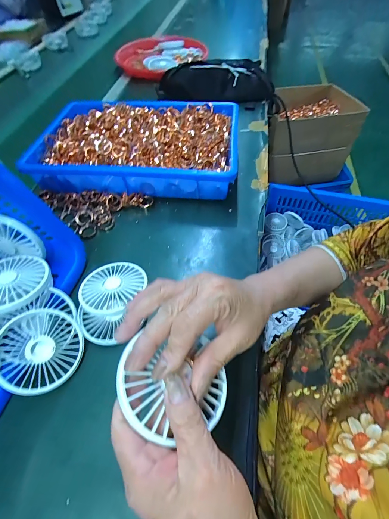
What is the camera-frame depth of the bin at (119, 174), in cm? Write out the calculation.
Edges: (18, 160), (238, 166)
Actual span across the view ≈ 42.2 cm
Apparent span = √((238 − 18)² + (166 − 160)²) = 220 px
Focal length ≈ 250 px
Depth = focal length × actual span / apparent span = 250 × 42.2 / 220 = 48.0 cm
